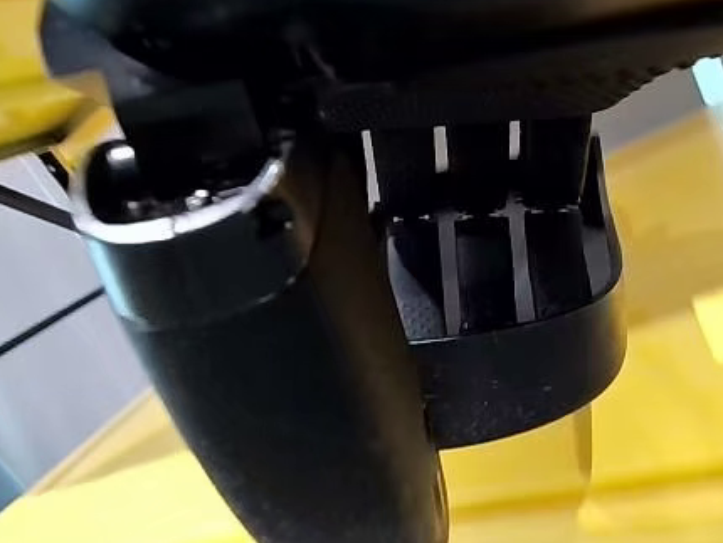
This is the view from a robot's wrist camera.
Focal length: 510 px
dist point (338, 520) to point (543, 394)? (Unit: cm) 4.4 cm.
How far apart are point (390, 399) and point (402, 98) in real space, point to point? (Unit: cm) 4.4 cm.
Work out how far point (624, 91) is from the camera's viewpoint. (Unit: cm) 6.0 cm.
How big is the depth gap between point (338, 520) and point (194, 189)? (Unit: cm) 2.1 cm.
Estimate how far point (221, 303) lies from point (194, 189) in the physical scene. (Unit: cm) 1.4 cm.
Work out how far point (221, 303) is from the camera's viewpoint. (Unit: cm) 6.2 cm.
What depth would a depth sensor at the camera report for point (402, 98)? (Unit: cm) 6.0 cm.
